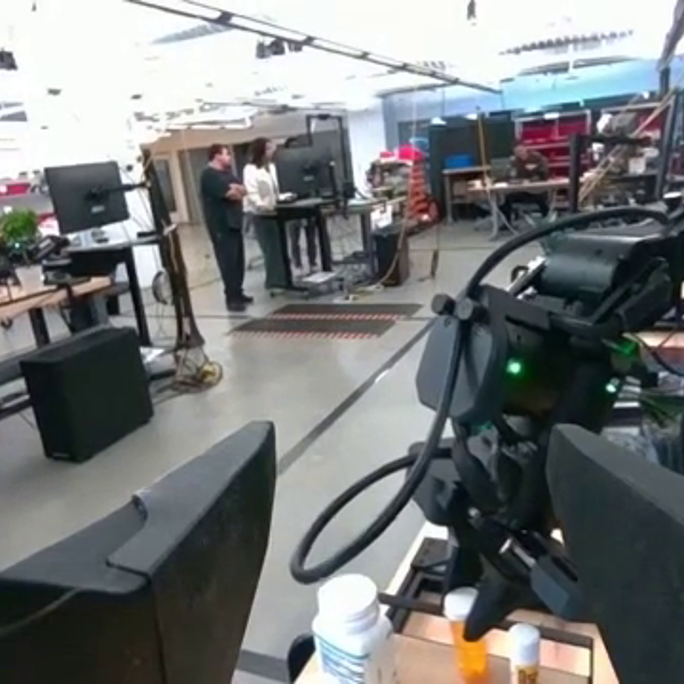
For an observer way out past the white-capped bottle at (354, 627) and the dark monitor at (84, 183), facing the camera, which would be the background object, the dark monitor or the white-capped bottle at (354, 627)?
the white-capped bottle
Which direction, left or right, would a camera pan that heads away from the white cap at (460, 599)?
left
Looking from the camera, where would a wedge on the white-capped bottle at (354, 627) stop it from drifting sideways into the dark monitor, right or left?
left
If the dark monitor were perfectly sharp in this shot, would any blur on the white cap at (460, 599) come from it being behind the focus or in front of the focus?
in front of the focus
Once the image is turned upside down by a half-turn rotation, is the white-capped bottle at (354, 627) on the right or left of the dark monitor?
left
